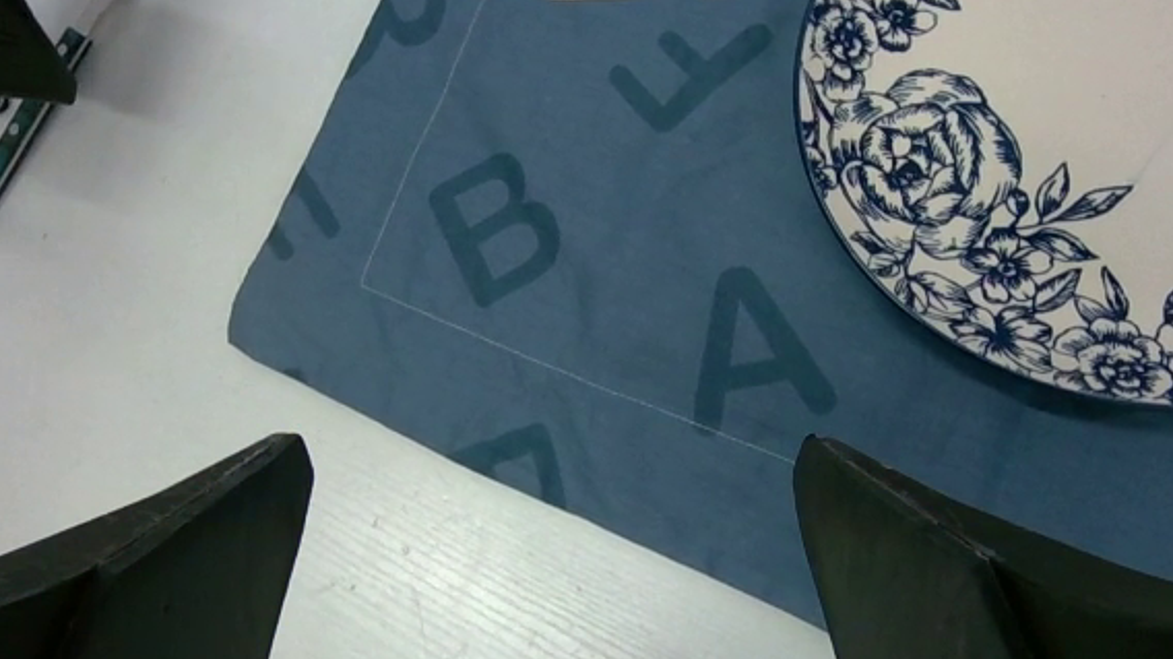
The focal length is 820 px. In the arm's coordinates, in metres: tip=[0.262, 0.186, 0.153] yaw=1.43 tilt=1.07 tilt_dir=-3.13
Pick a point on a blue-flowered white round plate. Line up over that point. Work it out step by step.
Blue-flowered white round plate: pixel (1004, 83)
Going straight down, the gripper lands at: (665, 472)
Offset right in the picture ≈ 0.122 m
Offset up in the picture ≈ 0.129 m
Picture right, in the arm's axes = (cos(yaw), sin(yaw)) = (cos(1.43), sin(1.43)) = (0.140, 0.990)
Picture up, in the arm's axes = (-sin(yaw), cos(yaw)) = (-0.990, 0.140)
Move = offset right * picture right + offset up * picture up = 0.122 * (0.140, 0.990) + 0.129 * (-0.990, 0.140) = (-0.111, 0.139) m
New position = tip + move = (0.262, 0.186) + (-0.111, 0.139) = (0.151, 0.325) m
Length of the move = sqrt((-0.111)^2 + 0.139^2) = 0.178 m
Already lined up (within 0.02 m)? 0.178 >= 0.02, so no
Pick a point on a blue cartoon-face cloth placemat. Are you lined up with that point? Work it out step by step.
Blue cartoon-face cloth placemat: pixel (550, 253)
Going straight down, the gripper lands at: (665, 472)
Offset right in the picture ≈ -0.042 m
Offset up in the picture ≈ 0.085 m
Picture right, in the arm's axes = (cos(yaw), sin(yaw)) = (cos(1.43), sin(1.43)) = (0.140, 0.990)
Picture up, in the arm's axes = (-sin(yaw), cos(yaw)) = (-0.990, 0.140)
Move = offset right * picture right + offset up * picture up = -0.042 * (0.140, 0.990) + 0.085 * (-0.990, 0.140) = (-0.090, -0.030) m
New position = tip + move = (0.262, 0.186) + (-0.090, -0.030) = (0.172, 0.156) m
Length of the move = sqrt((-0.090)^2 + (-0.030)^2) = 0.095 m
Lined up (within 0.02 m)? 0.095 >= 0.02, so no
